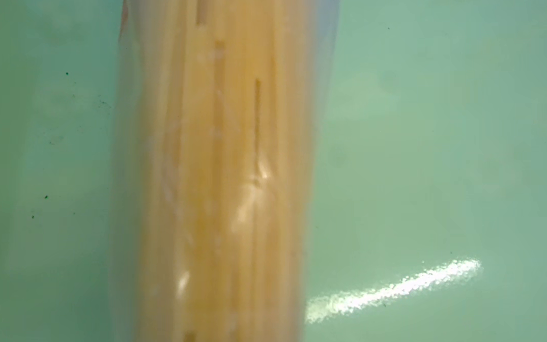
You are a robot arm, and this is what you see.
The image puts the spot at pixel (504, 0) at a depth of twenty-two centimetres.
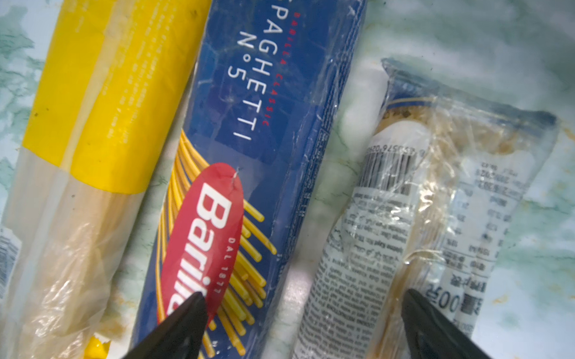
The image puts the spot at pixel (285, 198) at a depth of ten centimetres.
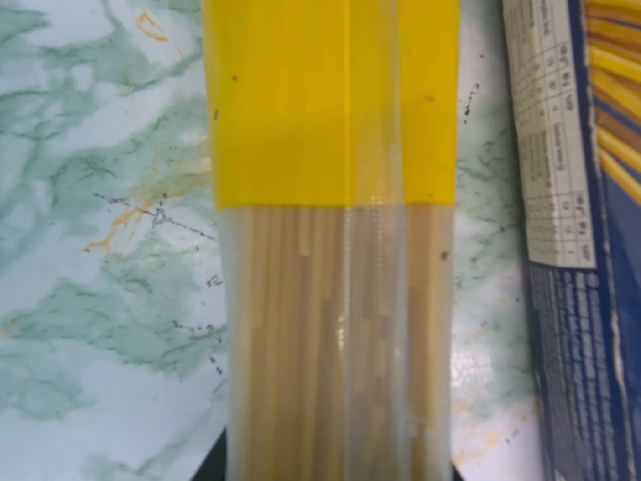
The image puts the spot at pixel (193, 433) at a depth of eleven centimetres.
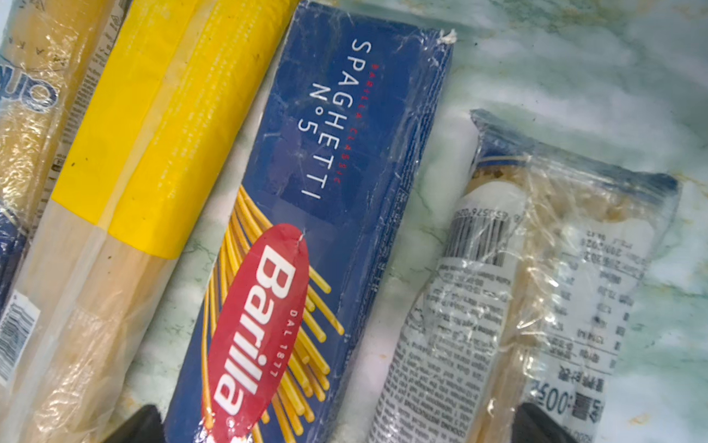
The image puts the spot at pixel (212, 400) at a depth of fourteen centimetres.
